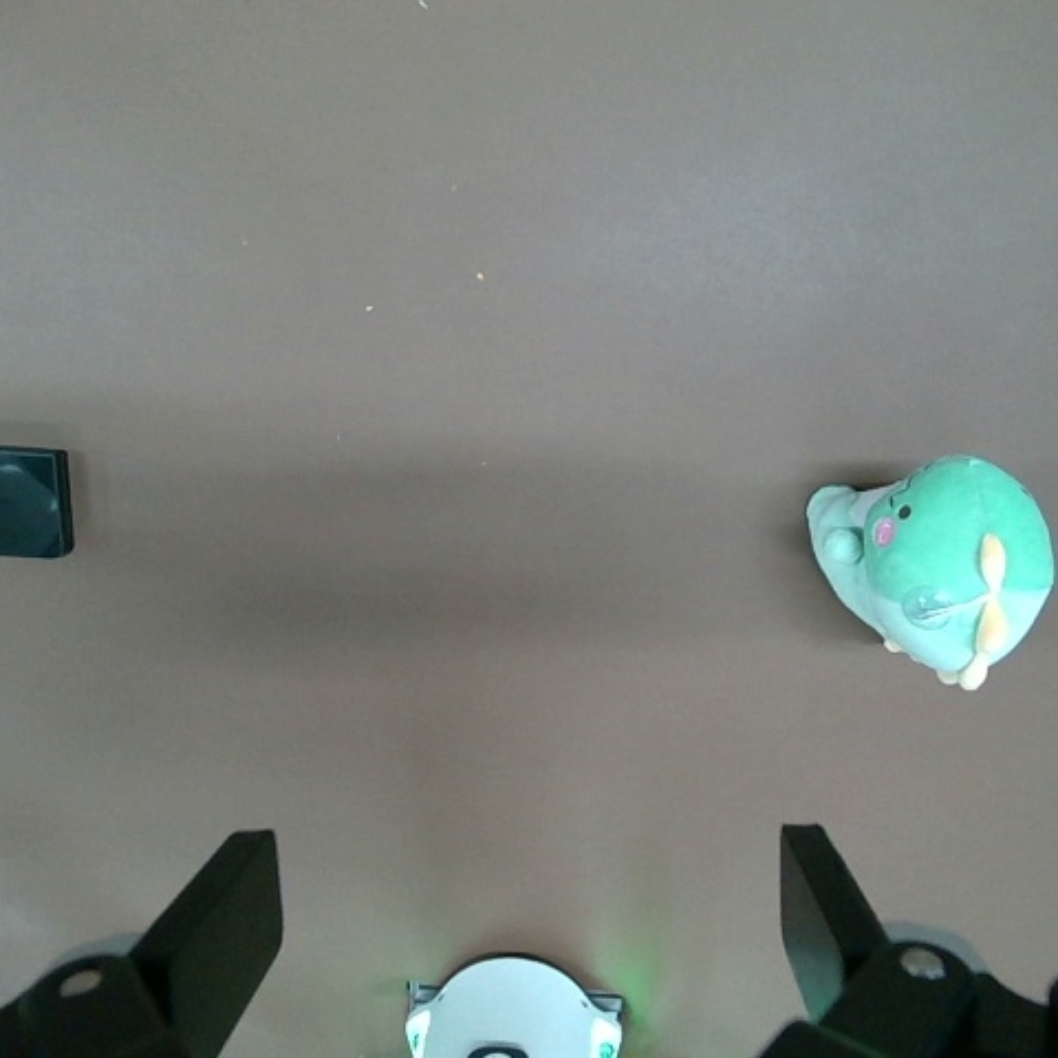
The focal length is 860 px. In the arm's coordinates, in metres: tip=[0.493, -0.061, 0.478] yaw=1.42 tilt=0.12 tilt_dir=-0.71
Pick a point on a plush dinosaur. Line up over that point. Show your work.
Plush dinosaur: at (937, 556)
Where the gripper would land: (607, 471)
Offset right in the picture ≈ 0.185 m
Offset up in the picture ≈ -0.021 m
Picture right, in the arm's axes = (cos(yaw), sin(yaw)) = (cos(1.42), sin(1.42)) = (0.150, 0.989)
Picture up, in the arm's axes = (-sin(yaw), cos(yaw)) = (-0.989, 0.150)
Move = offset right × picture right + offset up × picture up = 0.185 × (0.150, 0.989) + (-0.021) × (-0.989, 0.150) = (0.049, 0.180) m
New position = tip + move = (0.493, -0.061) + (0.049, 0.180) = (0.542, 0.119) m
Length of the move = √(0.049² + 0.180²) = 0.187 m
Already lined up (within 0.02 m)? 0.187 ≥ 0.02, so no
